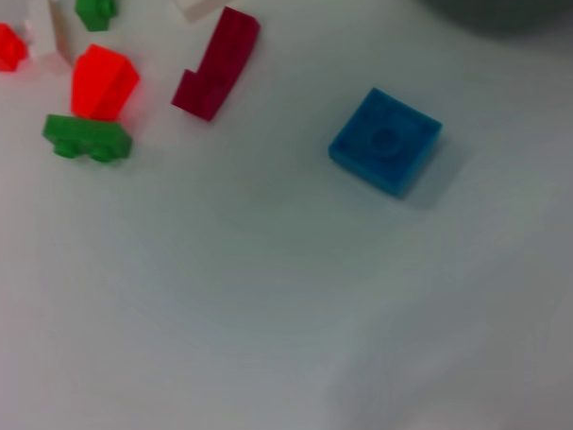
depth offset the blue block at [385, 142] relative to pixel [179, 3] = -4 centimetres
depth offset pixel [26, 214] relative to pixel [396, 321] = 3 centimetres
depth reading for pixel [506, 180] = 22 centimetres
